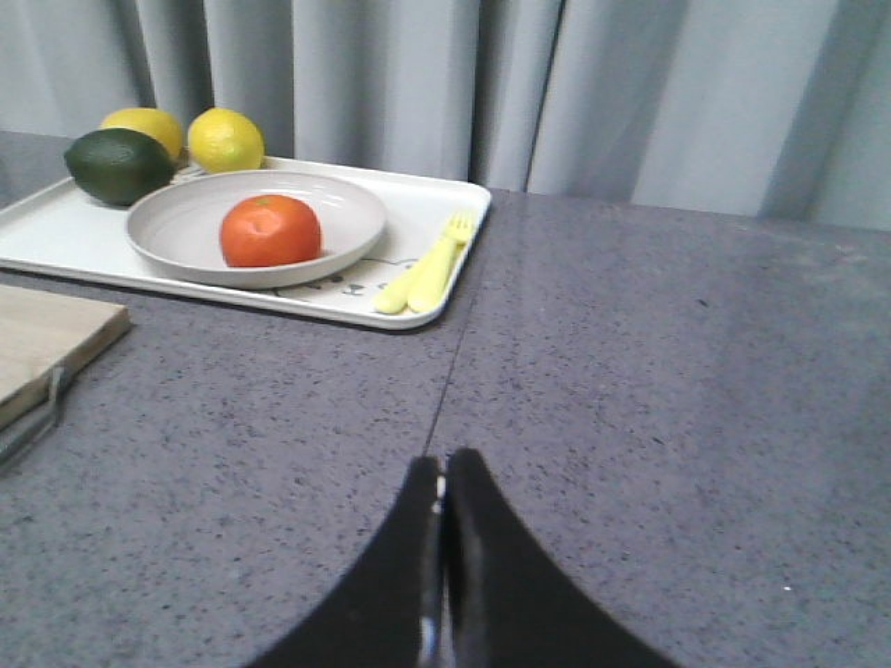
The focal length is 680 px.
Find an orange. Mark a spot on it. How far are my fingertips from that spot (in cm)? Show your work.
Where the fingertips would meet: pixel (458, 506), depth ≈ 11.7 cm
Orange: pixel (270, 230), depth ≈ 46.6 cm
Forward = object depth − fingertip depth = 46.6 − 11.7 = 34.9 cm
Right of the fingertips ≈ -11.8 cm
Down from the fingertips ≈ -9.1 cm
Total distance = √(forward² + right² + down²) = √(34.9² + (-11.8)² + (-9.1)²) = 37.9 cm
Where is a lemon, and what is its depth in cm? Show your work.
Pixel: (224, 138)
Opposite edges: (188, 139), (262, 139)
Span in pixels = 262 − 188 = 74 px
Physical span ≈ 6.6 cm
Distance = focal length × physical span ÷ span in pixels = 680 × 6.6 ÷ 74 = 60.6 cm
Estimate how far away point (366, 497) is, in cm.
33.0
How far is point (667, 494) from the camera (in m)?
0.34
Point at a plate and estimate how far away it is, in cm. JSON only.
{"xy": [174, 221], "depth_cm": 57.6}
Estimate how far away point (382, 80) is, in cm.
69.4
